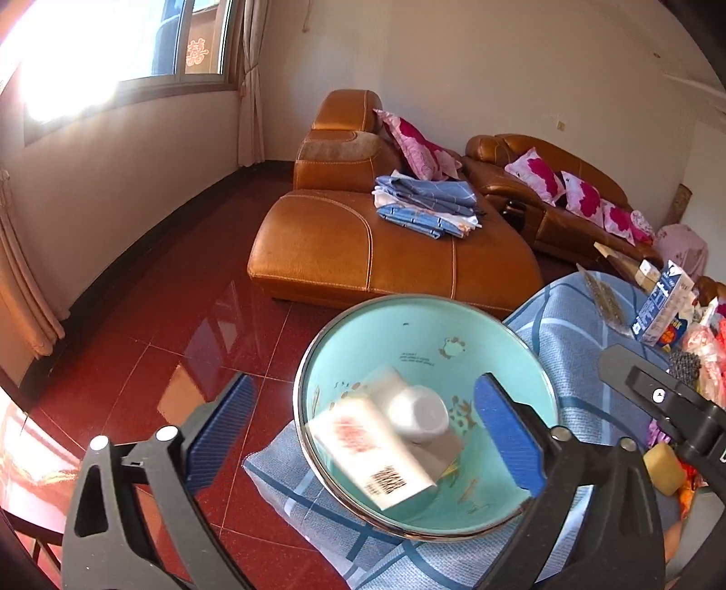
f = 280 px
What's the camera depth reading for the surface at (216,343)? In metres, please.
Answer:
0.911 m, roughly.
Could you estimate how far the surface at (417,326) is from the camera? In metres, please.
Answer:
Around 0.295 m.
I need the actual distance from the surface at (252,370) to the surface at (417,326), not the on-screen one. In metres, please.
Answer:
About 0.732 m.
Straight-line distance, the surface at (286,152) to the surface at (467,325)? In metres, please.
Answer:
The distance is about 2.648 m.
